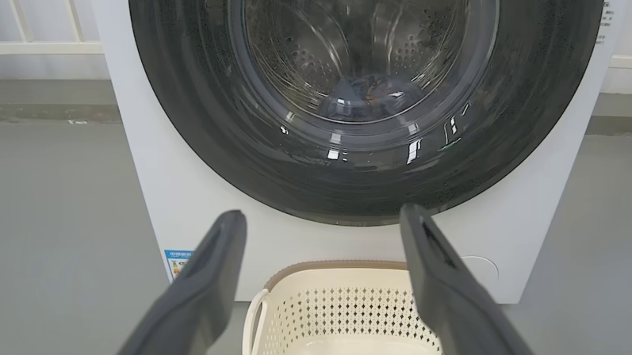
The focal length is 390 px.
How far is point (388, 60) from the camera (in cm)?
46.2
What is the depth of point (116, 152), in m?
1.097
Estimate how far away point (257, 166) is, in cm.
46.4
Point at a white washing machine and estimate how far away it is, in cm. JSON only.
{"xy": [358, 20], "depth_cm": 44.4}
